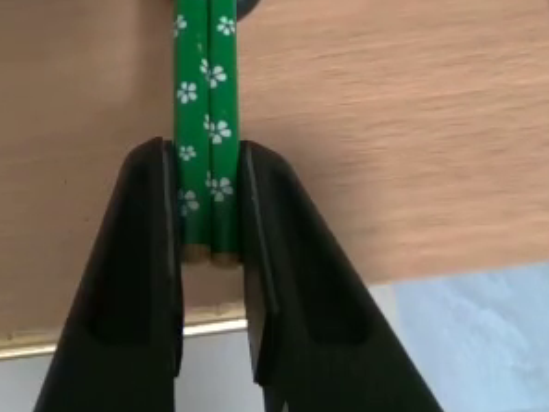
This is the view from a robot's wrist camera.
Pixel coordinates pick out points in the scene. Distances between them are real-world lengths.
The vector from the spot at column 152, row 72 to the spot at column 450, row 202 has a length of nine centimetres.
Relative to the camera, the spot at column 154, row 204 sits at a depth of eleven centimetres.
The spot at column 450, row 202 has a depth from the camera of seventeen centimetres.
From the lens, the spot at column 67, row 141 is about sixteen centimetres away.
